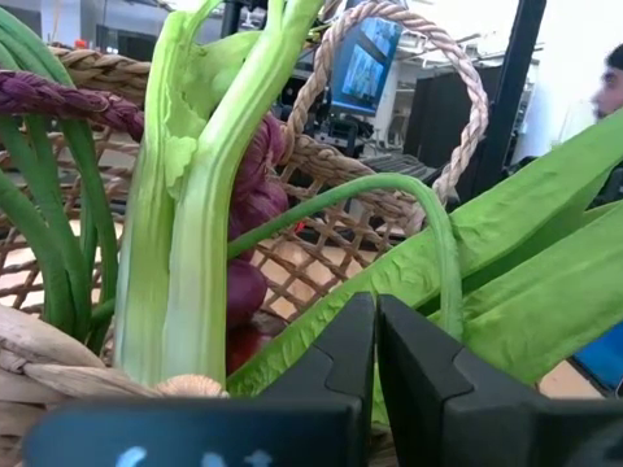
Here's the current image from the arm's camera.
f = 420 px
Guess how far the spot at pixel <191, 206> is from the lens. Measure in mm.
127 millimeters
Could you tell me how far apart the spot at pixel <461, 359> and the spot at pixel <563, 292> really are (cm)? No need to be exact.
8 centimeters
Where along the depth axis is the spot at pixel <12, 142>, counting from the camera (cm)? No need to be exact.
14 centimeters
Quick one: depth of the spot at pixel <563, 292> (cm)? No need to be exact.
12 centimeters
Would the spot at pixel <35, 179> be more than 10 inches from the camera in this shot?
nope
